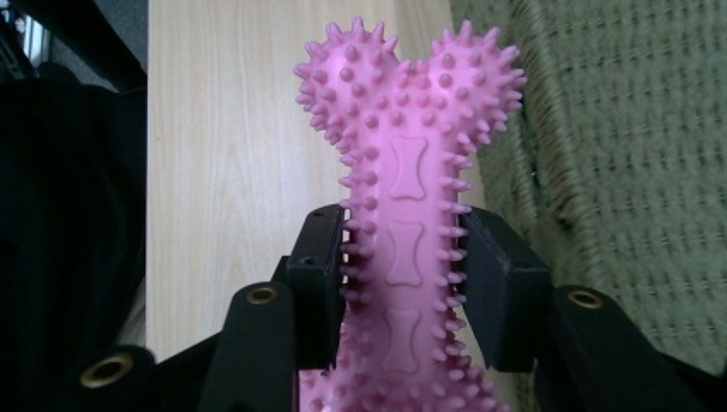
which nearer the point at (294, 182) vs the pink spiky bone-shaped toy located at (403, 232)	The pink spiky bone-shaped toy located at (403, 232)
